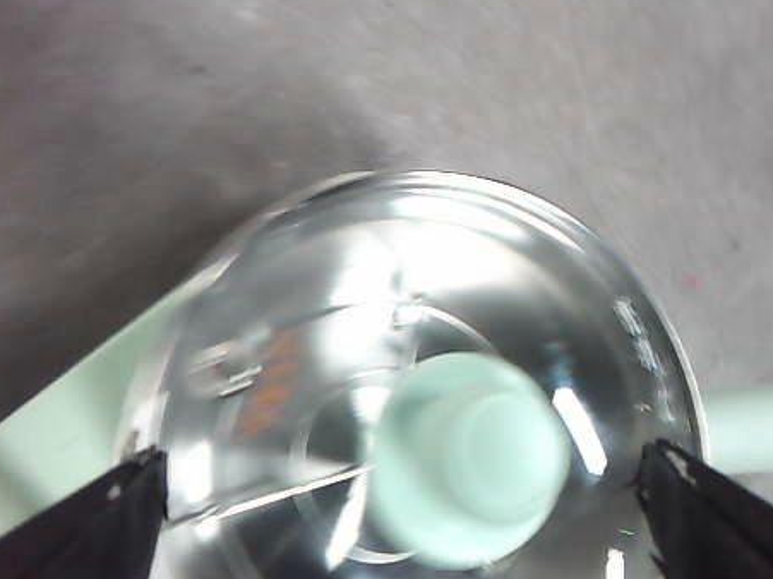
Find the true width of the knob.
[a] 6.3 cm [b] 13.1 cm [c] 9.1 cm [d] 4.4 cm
[d] 4.4 cm

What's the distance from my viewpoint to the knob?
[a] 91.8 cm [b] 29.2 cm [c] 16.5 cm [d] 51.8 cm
[c] 16.5 cm

